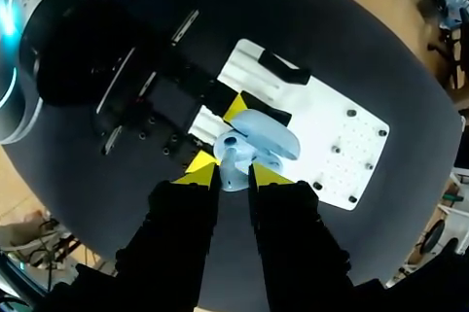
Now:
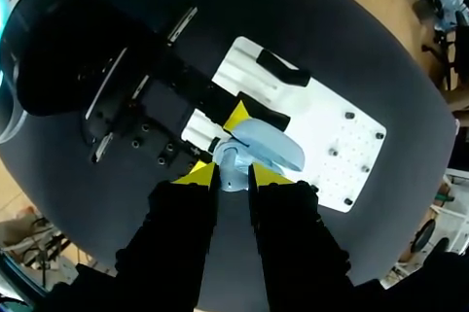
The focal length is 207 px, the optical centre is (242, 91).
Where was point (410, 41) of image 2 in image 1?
[415, 40]
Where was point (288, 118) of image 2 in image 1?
[289, 115]
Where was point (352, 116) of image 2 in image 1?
[354, 113]
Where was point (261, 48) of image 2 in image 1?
[262, 49]
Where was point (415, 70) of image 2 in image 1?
[419, 68]
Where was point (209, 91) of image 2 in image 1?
[210, 85]
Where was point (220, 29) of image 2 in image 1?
[222, 32]
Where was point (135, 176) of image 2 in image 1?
[143, 174]
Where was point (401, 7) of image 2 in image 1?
[405, 6]
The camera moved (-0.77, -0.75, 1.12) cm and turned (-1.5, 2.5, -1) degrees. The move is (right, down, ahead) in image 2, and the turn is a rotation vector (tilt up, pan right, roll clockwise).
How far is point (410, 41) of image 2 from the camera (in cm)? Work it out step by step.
Match in image 1: (415, 40)
Lens distortion: too large to triangulate
Depth: about 121.3 cm
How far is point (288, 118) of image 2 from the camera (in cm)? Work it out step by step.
Match in image 1: (289, 115)
Lens distortion: small
Without the rotation = (289, 115) rotated by (1.5, -2.5, 1) degrees = (279, 110)
Shift in x = 279 - 288 = -9 px, too small to triangulate
Depth: about 23.1 cm
